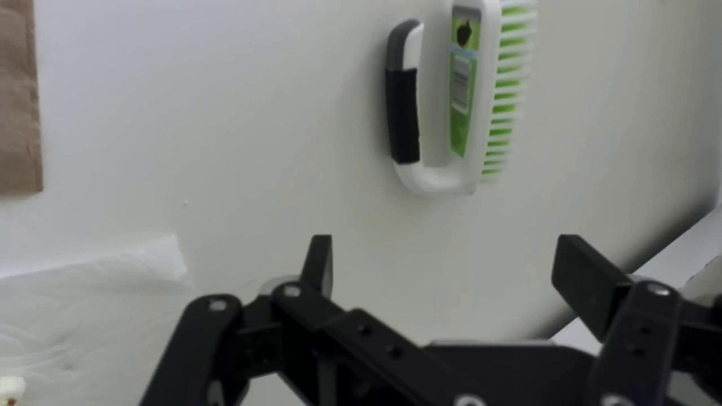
Query: Checking: how far is the surface at (677, 100) from my camera right now? Answer in a sentence.
Result: The camera is separated from the surface at (677, 100) by 34.6 centimeters.
Query: please estimate depth for the small white-and-green brush at pixel (463, 113)
Answer in a sentence.
Result: The small white-and-green brush at pixel (463, 113) lies at roughly 21.8 centimeters from the camera.
Query: distance camera the surface at (163, 64)
Answer in a sentence.
Result: From the viewpoint of this photo, the surface at (163, 64) is 16.2 centimeters away.
Query: Given the surface at (581, 359) and the surface at (601, 330), return the one closer to the camera. Answer in a sentence.
Result: Comparing the surface at (581, 359) with the surface at (601, 330), the nearer to the camera is the surface at (581, 359).
Query: i need the depth for the surface at (472, 282)
Answer in a sentence.
Result: From where the picture was taken, the surface at (472, 282) is about 31.1 centimeters away.
Query: What's the distance to the surface at (628, 213) from the camera position? Answer in a sentence.
Result: The surface at (628, 213) has a depth from the camera of 38.2 centimeters.
